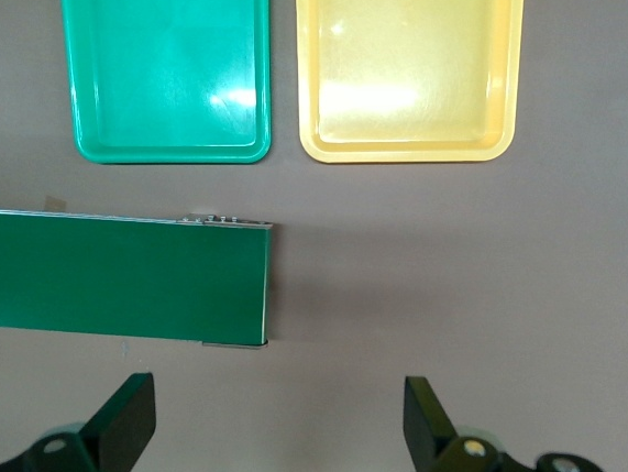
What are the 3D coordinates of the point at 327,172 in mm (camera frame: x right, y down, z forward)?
(17, -84, 561)

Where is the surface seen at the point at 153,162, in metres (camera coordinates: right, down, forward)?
(-0.208, -0.096, 0.548)

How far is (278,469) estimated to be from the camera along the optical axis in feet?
2.117

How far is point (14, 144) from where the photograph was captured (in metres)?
0.567

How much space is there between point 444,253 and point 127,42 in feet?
1.637

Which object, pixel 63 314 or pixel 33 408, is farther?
pixel 33 408

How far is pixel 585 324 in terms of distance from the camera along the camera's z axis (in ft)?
1.933

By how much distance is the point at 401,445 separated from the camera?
63.1 centimetres

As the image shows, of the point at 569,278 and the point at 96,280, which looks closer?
the point at 96,280

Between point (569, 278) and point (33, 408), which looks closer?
point (569, 278)

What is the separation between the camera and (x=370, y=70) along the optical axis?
535 mm

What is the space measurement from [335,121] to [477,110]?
0.598 feet

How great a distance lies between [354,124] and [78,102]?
0.353 meters

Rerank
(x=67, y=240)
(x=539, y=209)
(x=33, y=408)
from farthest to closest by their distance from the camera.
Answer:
(x=33, y=408), (x=539, y=209), (x=67, y=240)

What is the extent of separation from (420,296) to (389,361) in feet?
0.343

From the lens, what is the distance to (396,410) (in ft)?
2.037

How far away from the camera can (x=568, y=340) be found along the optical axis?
59.4 cm

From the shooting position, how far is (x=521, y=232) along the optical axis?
1.864 feet

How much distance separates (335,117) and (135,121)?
0.865ft

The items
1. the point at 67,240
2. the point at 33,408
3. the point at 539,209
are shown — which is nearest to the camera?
the point at 67,240

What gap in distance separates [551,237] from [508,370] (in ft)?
0.648

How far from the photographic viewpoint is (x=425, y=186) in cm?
56.0

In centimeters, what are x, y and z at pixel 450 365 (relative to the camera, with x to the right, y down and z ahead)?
(19.4, 18.4, 60.6)
